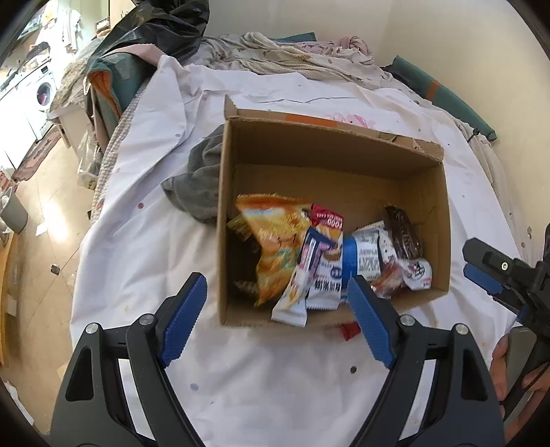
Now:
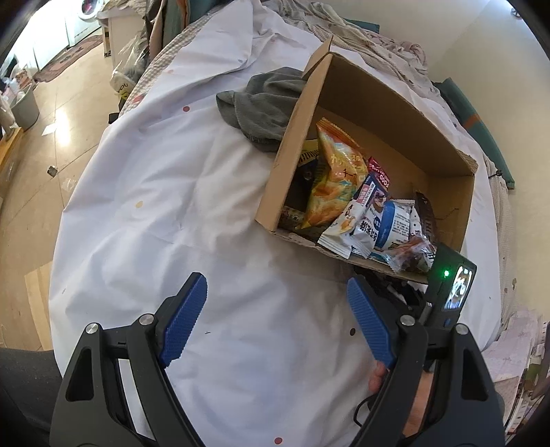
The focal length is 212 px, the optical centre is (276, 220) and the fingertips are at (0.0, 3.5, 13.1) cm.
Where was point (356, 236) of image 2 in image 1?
[315, 296]
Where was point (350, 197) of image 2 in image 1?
[295, 262]
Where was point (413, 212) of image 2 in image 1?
[381, 237]
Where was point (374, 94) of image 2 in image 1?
[291, 137]
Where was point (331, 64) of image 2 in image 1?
[235, 129]
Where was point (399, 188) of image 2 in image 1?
[364, 212]
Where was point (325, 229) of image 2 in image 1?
[276, 304]
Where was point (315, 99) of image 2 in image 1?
[222, 182]
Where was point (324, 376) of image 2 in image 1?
[333, 416]
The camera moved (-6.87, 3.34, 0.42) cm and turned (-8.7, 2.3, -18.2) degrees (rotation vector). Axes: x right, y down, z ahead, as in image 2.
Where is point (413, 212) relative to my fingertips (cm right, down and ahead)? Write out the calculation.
Match in image 1: (381, 237)
Lens distortion: too large to triangulate
Estimated depth ≈ 23.1 cm
Right of the camera ≈ 17.7 cm
Down from the camera ≈ -1.1 cm
Offset = (right, down, depth) - fingertips = (17.7, -1.1, 23.1) - (0.0, 3.5, 13.1) = (17.7, -4.6, 10.0) cm
Would the fingertips close on that exact spot? no
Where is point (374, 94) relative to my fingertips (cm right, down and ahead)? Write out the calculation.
Match in image 1: (291, 137)
Lens distortion: too large to triangulate
Estimated depth ≈ 18.7 cm
Right of the camera ≈ 11.0 cm
Down from the camera ≈ -14.1 cm
Offset = (right, down, depth) - fingertips = (11.0, -14.1, 18.7) - (0.0, 3.5, 13.1) = (11.0, -17.6, 5.6) cm
Would the fingertips close on that exact spot? no
